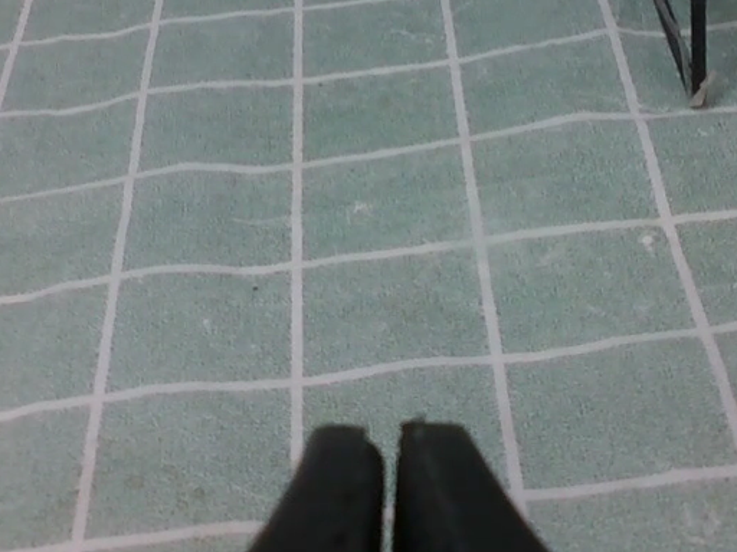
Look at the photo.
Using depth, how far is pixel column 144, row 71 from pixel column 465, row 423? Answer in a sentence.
Measured point to point, pixel column 144, row 71 and pixel column 465, row 423 are 174 millimeters apart.

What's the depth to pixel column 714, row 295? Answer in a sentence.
Seen from the camera, pixel column 714, row 295 lies at a depth of 308 millimeters.

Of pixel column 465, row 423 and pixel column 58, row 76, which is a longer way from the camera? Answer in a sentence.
Looking at pixel column 465, row 423 and pixel column 58, row 76, the one further back is pixel column 58, row 76.

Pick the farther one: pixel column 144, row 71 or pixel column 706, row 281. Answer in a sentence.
Of the pair pixel column 144, row 71 and pixel column 706, row 281, the one farther out is pixel column 144, row 71.

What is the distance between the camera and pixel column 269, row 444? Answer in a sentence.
Seen from the camera, pixel column 269, row 444 lies at a depth of 292 millimeters.

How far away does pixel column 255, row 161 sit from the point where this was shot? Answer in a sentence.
Pixel column 255, row 161 appears at a camera distance of 362 millimeters.

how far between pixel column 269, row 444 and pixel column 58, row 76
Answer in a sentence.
Measured in 3D, the distance from pixel column 269, row 444 to pixel column 58, row 76 is 170 millimeters.

